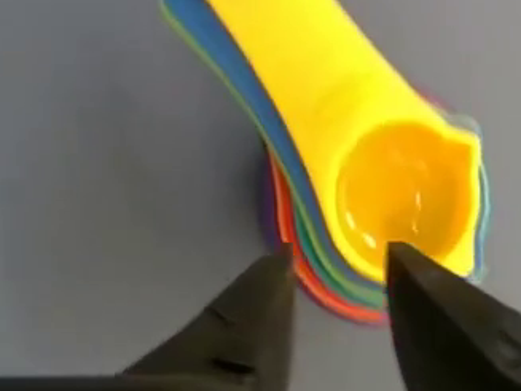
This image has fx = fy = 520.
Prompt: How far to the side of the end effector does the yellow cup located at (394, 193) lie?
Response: right 1.9 cm

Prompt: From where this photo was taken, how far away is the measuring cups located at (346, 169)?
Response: 16.5 cm

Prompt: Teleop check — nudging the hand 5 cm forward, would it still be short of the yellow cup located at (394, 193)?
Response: yes

